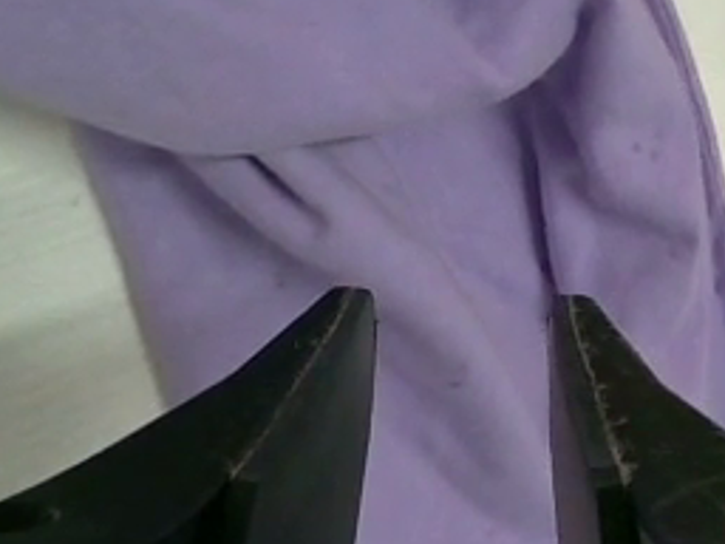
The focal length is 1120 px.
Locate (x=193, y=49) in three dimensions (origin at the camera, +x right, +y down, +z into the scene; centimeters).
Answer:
(-2.7, -3.6, 18.1)

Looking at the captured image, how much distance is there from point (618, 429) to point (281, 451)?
28 mm

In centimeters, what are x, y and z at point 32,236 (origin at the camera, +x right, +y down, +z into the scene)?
(-6.1, -0.7, 21.6)

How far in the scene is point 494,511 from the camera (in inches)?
12.40

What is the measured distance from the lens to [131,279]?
23.1cm

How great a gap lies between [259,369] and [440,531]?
0.202 metres

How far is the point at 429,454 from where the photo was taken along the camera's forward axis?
0.295 metres

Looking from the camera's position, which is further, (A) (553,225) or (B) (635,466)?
(A) (553,225)

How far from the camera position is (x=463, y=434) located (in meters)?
0.287

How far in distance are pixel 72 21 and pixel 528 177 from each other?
0.498 ft

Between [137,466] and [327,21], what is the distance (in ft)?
0.401

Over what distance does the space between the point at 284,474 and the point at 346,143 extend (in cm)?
14.9

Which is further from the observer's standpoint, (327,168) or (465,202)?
(465,202)

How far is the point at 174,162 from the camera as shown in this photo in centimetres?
22.7

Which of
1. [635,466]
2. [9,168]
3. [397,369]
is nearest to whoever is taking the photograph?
[635,466]

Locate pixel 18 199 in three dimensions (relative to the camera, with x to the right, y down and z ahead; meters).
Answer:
(-0.063, -0.014, 0.213)

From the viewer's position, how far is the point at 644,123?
26.3cm

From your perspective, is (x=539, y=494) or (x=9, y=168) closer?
(x=9, y=168)

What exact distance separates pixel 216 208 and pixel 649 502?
0.169 meters

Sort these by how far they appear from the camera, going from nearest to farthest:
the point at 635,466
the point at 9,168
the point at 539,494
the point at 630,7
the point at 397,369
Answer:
the point at 635,466
the point at 9,168
the point at 630,7
the point at 397,369
the point at 539,494

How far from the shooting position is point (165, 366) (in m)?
0.240

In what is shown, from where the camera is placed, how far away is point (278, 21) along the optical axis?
0.190m

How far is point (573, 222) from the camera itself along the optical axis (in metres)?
0.286
